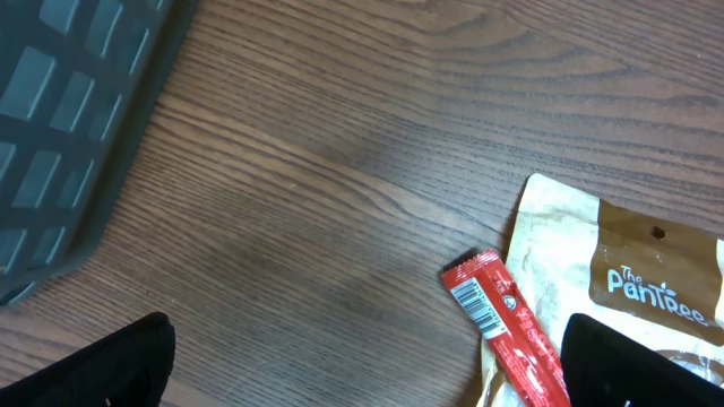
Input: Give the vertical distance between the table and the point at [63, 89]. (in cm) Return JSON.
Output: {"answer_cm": 8.4}
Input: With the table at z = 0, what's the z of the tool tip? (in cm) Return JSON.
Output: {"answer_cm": 12.6}
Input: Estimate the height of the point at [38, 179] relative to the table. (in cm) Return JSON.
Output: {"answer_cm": 7.6}
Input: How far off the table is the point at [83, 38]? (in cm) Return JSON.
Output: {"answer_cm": 8.5}
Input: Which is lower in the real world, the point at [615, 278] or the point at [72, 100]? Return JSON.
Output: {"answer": "point at [615, 278]"}
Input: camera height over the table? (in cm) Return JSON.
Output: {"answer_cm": 22.3}
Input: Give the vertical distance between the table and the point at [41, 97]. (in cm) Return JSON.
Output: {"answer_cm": 9.1}
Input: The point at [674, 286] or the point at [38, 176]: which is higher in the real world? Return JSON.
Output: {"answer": "point at [38, 176]"}
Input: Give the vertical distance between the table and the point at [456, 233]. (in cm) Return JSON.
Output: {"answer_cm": 0.0}
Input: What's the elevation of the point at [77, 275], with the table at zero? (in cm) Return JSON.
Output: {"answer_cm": 0.0}
